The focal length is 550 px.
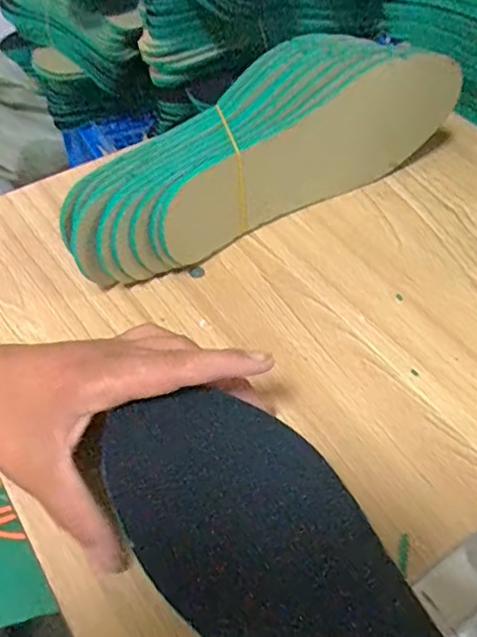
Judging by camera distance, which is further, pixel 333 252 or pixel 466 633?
pixel 333 252

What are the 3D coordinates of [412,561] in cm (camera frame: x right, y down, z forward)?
(8.3, 11.6, 26.3)

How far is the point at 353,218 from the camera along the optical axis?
1.344 feet

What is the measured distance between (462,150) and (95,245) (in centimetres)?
31.8

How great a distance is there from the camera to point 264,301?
0.358m

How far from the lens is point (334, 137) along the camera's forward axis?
38.6cm

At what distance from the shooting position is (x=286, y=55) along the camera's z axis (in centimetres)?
36.8

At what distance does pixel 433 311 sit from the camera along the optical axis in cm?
36.0

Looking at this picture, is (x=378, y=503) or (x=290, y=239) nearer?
(x=378, y=503)

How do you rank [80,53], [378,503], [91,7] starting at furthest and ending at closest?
[80,53] → [91,7] → [378,503]

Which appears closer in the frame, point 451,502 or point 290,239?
point 451,502

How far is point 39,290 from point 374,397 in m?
0.222

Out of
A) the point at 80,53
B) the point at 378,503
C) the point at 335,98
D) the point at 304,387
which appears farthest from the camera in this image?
the point at 80,53

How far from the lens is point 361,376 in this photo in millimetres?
326

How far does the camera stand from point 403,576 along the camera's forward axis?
0.258 m

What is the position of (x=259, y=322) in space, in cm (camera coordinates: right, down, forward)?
(1.3, 0.3, 34.6)

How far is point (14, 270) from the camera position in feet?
1.207

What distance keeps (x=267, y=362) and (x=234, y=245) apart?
5.91 inches

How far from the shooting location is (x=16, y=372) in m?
0.253

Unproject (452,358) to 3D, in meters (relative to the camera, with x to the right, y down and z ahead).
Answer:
(0.130, 0.025, 0.337)

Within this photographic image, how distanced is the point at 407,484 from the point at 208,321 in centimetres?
14.8

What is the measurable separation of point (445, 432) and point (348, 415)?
2.14 inches

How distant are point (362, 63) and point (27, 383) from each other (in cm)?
29.7
